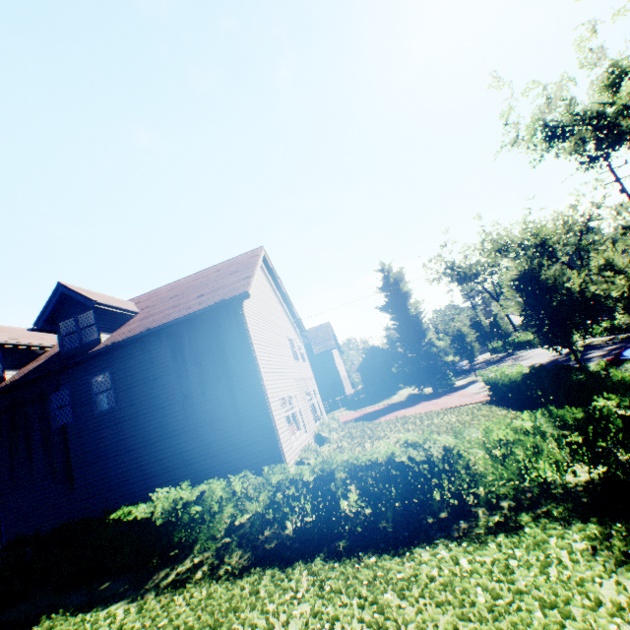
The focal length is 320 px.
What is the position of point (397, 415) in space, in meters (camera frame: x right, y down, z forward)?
(5.63, 6.91, 21.56)

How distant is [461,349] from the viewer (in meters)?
33.8

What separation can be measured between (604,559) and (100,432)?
1507 centimetres

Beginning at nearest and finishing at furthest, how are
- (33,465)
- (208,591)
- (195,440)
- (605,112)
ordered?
(208,591), (195,440), (33,465), (605,112)

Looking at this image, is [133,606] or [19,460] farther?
[19,460]

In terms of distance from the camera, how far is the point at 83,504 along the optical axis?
40.0 ft

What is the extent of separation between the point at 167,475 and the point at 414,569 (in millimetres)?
10038

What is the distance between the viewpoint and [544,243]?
108ft

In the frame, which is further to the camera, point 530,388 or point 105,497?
point 530,388

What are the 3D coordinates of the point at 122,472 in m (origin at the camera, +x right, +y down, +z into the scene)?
(-7.41, 6.08, 12.12)

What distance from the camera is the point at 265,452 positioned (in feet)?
37.0

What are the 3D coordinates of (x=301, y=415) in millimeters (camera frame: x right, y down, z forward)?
(-642, 4875, 15219)

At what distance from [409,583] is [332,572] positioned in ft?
4.62

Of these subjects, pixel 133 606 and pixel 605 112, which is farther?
pixel 605 112

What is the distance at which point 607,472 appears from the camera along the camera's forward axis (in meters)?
6.28

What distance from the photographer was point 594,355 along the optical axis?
23.4 meters

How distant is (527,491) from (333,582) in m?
4.60

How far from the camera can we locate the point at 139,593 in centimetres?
654

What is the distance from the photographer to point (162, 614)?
5434mm

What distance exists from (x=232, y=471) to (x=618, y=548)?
10.3 meters

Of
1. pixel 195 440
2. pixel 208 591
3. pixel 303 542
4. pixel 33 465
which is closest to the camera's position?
pixel 208 591

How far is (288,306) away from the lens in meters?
21.1

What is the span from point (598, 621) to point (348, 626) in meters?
2.85
